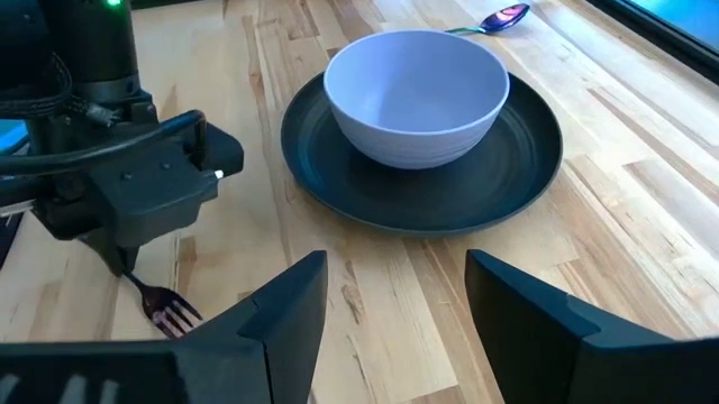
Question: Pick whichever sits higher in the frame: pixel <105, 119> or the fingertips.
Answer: pixel <105, 119>

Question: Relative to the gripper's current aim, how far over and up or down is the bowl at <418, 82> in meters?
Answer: 0.040m to the right, 0.041m up

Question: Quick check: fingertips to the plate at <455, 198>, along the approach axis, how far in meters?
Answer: approximately 0.205m

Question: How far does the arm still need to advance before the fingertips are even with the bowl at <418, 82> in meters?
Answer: approximately 0.291m

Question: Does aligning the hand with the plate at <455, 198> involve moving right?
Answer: yep

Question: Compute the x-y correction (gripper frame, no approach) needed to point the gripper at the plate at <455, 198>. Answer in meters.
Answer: 0.066m to the right, 0.052m down

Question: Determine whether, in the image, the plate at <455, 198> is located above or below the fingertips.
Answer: above

